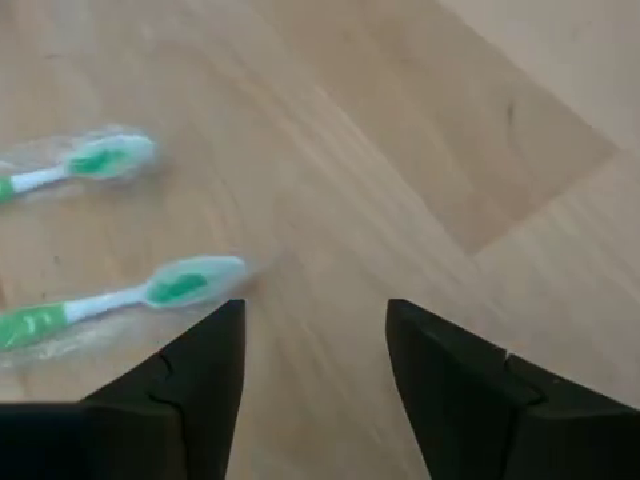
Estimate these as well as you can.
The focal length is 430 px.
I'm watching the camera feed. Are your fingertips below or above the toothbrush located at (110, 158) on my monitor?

below

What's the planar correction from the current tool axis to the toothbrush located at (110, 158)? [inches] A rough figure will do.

3 inches to the left, then 1 inch up

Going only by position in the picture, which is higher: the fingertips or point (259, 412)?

the fingertips

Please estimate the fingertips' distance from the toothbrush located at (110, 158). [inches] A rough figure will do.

approximately 4 inches

